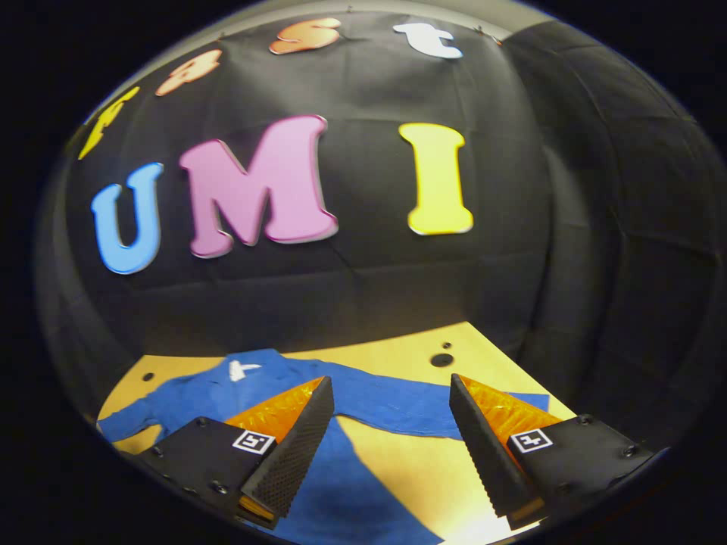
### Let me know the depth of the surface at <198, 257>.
Approx. 48.1cm.

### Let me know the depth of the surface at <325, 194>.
Approx. 47.0cm.

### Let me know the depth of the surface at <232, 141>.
Approx. 41.1cm.

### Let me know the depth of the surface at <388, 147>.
Approx. 45.6cm.

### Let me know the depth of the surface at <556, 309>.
Approx. 57.1cm.

